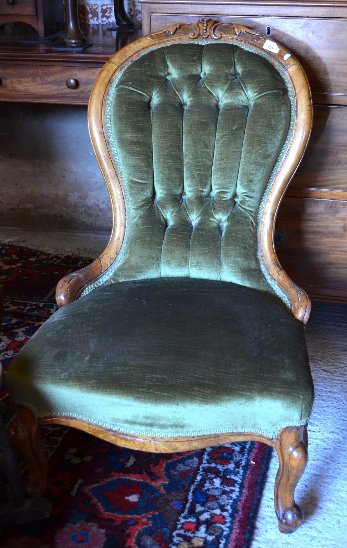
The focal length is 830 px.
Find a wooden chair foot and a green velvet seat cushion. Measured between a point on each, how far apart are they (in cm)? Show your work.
Wooden chair foot: at (289, 475), depth ≈ 150.5 cm
Green velvet seat cushion: at (169, 359), depth ≈ 148.8 cm
Difference across the image ≈ 30.5 cm
Depth difference = 150.5 − 148.8 = 1.7 cm
Distance = √(difference across the image² + depth difference²) = √(30.5² + 1.7²) = 30.5 cm
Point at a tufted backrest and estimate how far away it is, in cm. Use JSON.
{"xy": [196, 158], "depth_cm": 175.7}
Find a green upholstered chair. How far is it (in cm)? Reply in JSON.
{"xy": [183, 260], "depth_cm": 175.6}
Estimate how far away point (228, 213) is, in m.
1.770
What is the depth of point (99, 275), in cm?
176.6
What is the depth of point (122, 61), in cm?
176.6
